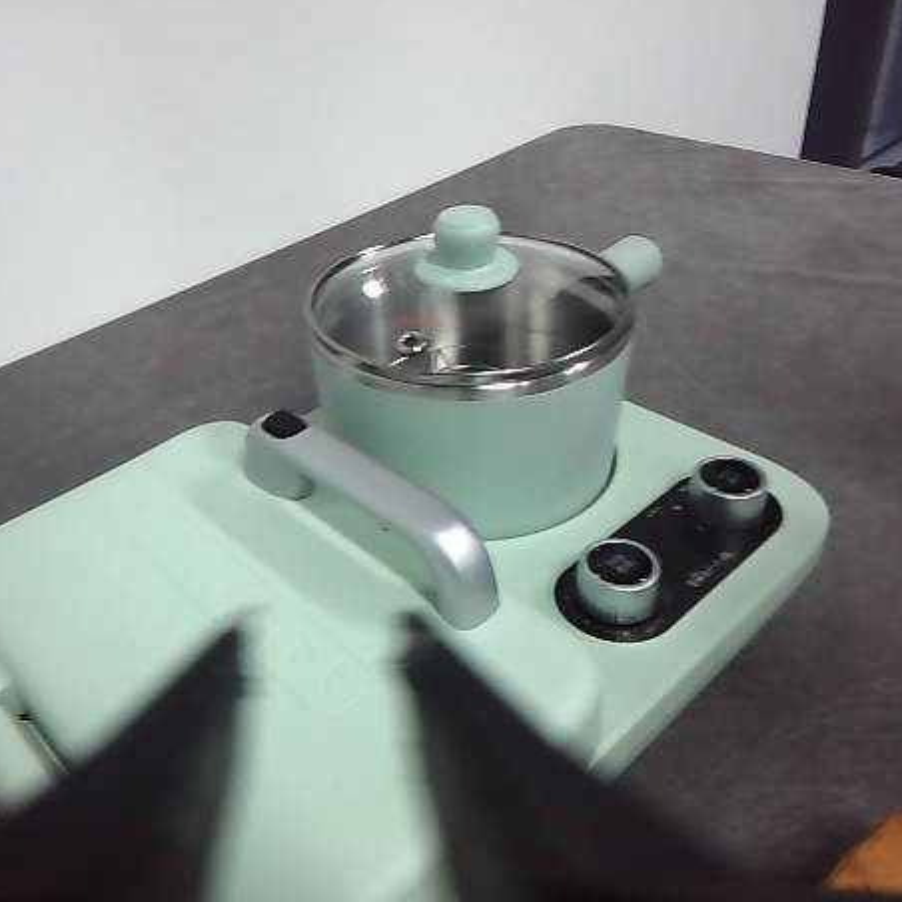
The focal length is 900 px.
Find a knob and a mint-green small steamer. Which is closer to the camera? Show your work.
Knob: at (619, 571), depth ≈ 37.7 cm
Mint-green small steamer: at (473, 344), depth ≈ 43.2 cm
Comparison: 37.7 < 43.2
Answer: knob
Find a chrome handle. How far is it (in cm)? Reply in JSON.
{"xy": [296, 457], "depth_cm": 38.8}
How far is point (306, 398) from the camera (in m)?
0.654
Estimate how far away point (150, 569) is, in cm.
39.0
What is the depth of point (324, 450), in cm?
38.3
